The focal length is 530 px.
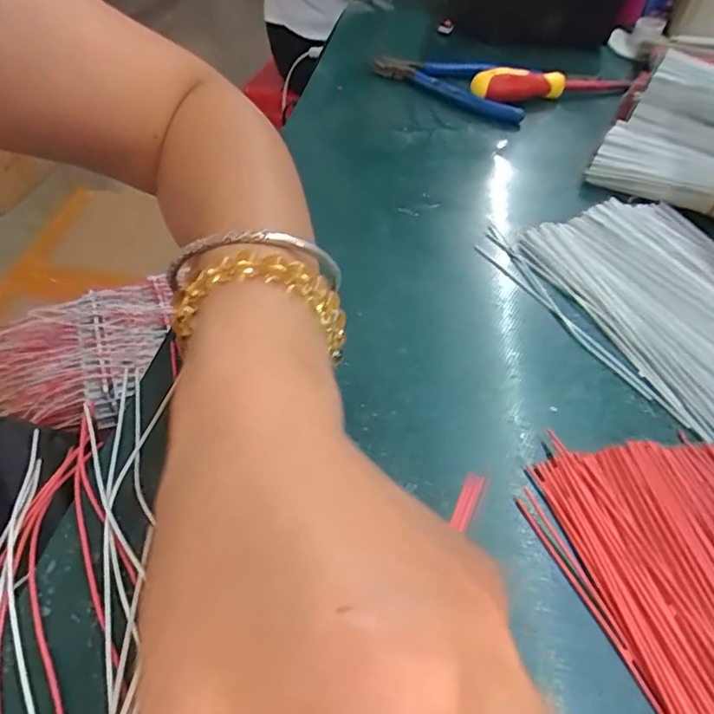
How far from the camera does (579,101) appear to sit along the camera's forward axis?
15.62 inches

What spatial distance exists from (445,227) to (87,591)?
247 mm

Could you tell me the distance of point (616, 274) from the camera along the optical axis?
27.3 centimetres

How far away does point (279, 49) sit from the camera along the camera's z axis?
89.6 cm

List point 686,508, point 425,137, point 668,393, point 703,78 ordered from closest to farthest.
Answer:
point 686,508 < point 668,393 < point 703,78 < point 425,137

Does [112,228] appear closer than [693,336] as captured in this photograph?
No

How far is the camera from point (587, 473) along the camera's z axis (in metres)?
0.20

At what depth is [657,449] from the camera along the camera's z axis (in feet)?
0.65

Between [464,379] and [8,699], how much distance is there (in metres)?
0.18

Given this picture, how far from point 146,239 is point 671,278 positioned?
0.48 meters

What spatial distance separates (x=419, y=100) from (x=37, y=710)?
1.457 feet

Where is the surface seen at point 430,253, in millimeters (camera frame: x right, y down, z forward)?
(41, -58, 295)

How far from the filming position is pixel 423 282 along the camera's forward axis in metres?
0.28

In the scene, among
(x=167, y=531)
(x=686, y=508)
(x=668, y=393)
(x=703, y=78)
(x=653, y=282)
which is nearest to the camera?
(x=167, y=531)

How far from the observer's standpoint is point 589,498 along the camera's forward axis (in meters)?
0.19

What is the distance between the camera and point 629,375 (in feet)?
0.78

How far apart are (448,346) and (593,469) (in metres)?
0.08

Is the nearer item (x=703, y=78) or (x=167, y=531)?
(x=167, y=531)

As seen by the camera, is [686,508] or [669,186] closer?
[686,508]

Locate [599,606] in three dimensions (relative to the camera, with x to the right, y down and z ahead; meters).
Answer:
(0.077, 0.079, 0.168)

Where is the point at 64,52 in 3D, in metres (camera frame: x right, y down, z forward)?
(-0.131, -0.136, 0.237)

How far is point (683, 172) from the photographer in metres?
0.32
